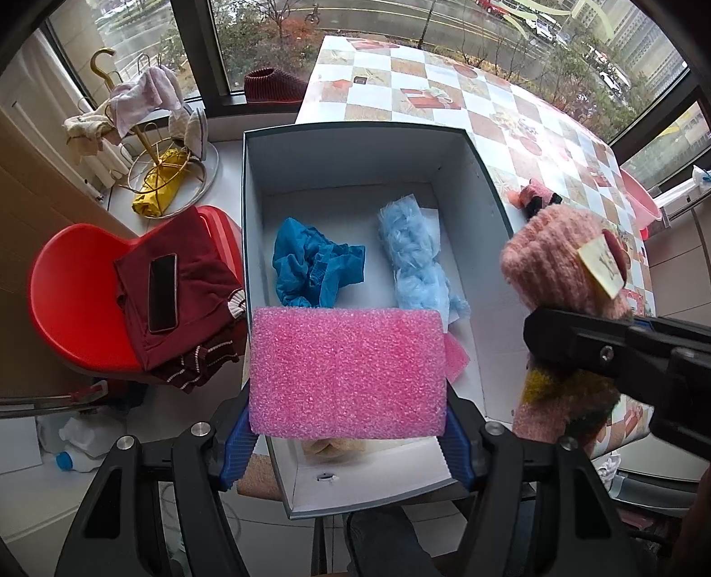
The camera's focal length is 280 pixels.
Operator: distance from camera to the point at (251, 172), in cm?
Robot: 21.1 centimetres
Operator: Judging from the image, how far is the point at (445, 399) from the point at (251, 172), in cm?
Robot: 22.1 centimetres
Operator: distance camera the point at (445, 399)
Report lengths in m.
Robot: 0.086 metres
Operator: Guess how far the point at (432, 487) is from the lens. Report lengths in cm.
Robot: 13.7 centimetres
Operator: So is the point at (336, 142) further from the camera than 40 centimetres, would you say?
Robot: nope
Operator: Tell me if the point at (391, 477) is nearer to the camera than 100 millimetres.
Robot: nope
